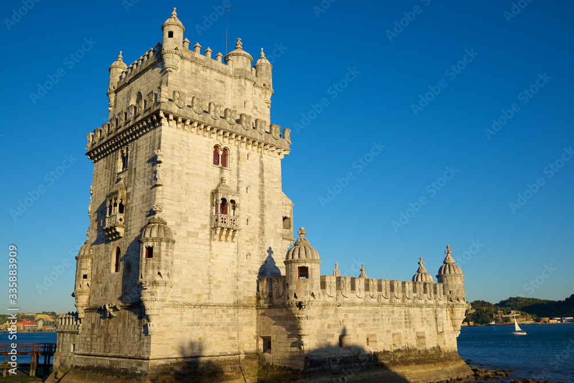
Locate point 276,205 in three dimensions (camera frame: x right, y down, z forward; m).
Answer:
(-0.78, 1.01, 35.09)

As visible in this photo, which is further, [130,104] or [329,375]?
[130,104]

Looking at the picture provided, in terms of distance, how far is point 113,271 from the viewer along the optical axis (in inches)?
1233

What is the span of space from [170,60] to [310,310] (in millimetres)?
18699

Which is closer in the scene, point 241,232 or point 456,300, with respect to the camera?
point 241,232

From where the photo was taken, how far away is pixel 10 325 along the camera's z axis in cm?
2858

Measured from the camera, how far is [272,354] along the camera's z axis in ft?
99.4

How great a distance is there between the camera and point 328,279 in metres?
30.8

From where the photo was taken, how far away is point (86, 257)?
3419 cm

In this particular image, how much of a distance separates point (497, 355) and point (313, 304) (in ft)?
198

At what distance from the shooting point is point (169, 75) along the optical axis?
104 ft

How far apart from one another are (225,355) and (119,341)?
6.56 meters

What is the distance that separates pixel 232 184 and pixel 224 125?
13.3ft

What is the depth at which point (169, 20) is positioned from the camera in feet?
107

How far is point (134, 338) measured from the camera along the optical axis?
27953 millimetres

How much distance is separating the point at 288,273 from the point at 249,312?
14.2 ft

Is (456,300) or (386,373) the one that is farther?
(456,300)

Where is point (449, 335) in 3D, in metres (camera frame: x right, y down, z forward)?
(13.64, 12.12, 40.09)

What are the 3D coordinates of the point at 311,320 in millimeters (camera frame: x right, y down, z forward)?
(1517, 7809, 28953)

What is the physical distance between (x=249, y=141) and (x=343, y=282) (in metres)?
11.9

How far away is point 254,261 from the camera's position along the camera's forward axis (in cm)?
3272
